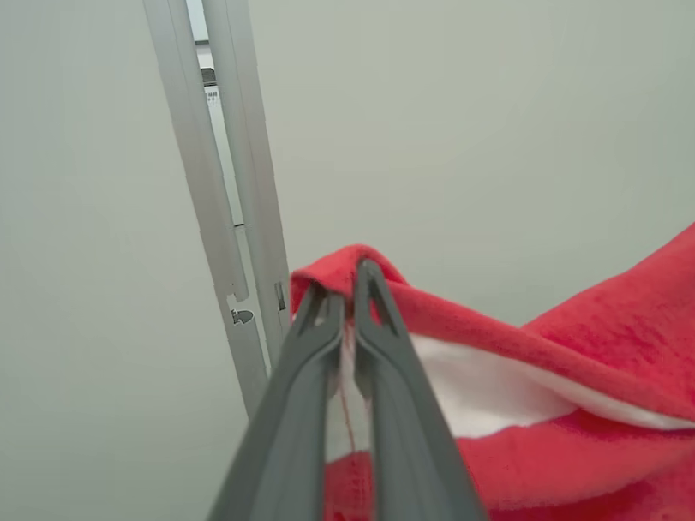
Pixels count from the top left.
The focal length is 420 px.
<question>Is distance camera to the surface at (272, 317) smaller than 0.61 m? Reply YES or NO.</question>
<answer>YES</answer>
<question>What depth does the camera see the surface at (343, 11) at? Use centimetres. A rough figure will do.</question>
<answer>38 cm</answer>
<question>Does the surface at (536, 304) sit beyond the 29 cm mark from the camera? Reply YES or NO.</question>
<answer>YES</answer>
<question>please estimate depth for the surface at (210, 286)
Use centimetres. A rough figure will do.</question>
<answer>41 cm</answer>
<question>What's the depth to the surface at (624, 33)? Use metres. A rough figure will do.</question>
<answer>0.55 m</answer>
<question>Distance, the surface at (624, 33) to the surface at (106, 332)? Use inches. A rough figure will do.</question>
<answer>28 in</answer>
